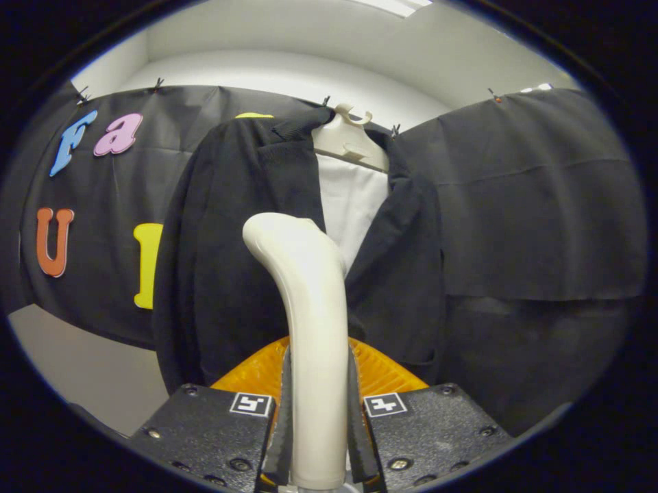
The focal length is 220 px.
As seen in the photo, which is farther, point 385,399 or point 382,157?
point 382,157

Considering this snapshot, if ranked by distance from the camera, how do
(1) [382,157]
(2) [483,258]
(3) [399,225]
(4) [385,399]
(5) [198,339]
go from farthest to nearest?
(2) [483,258] > (1) [382,157] > (3) [399,225] > (5) [198,339] > (4) [385,399]

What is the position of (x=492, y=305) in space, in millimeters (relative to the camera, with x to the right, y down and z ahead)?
(431, 173, 439)

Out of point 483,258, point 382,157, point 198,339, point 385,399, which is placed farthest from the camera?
point 483,258

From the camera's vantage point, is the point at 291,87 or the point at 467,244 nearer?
the point at 467,244

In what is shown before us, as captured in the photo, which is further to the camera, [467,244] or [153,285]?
[467,244]

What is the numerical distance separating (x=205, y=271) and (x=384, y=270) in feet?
0.66

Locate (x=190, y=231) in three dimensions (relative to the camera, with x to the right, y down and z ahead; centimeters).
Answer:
(-15.1, -2.0, 20.6)

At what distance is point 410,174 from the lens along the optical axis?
0.32m

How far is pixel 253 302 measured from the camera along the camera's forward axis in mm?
204

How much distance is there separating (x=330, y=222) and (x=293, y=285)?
0.468 feet

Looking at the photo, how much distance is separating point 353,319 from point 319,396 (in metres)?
0.14

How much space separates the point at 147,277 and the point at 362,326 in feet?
2.16

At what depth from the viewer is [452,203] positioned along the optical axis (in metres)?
0.58

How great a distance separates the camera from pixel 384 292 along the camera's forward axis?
261mm

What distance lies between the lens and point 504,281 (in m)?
0.42

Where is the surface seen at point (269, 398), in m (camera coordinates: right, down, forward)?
(-0.022, 0.065, 0.061)

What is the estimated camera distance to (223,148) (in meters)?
0.22

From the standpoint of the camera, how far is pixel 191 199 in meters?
0.21

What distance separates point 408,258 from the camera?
0.29m

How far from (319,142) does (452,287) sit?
0.56m

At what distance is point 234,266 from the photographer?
0.20 metres

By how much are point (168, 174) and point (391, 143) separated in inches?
26.01
